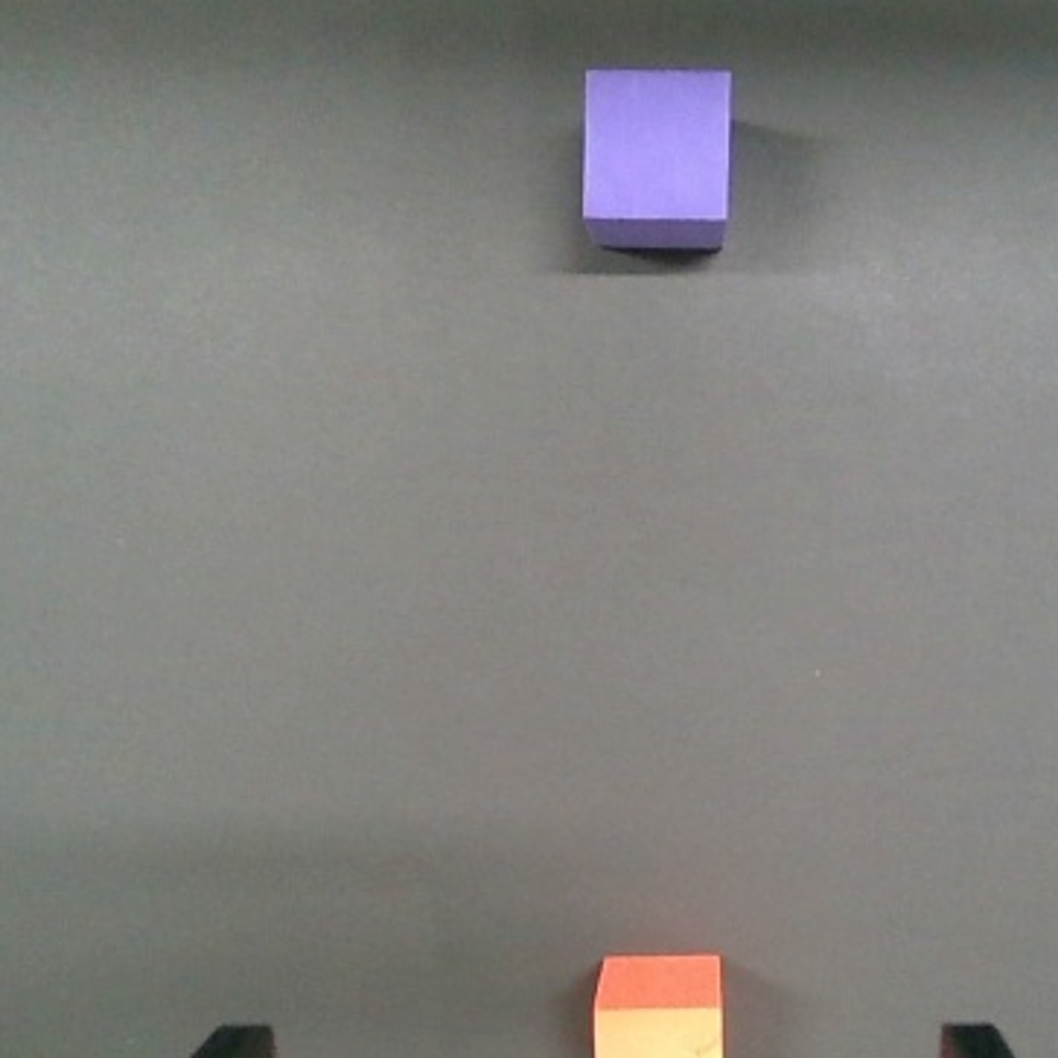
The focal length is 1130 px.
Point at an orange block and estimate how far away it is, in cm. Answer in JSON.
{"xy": [657, 1004], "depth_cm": 54.2}
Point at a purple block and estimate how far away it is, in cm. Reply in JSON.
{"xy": [657, 135], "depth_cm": 47.4}
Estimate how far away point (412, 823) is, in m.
0.581
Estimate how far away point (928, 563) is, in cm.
55.2
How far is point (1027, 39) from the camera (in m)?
0.513
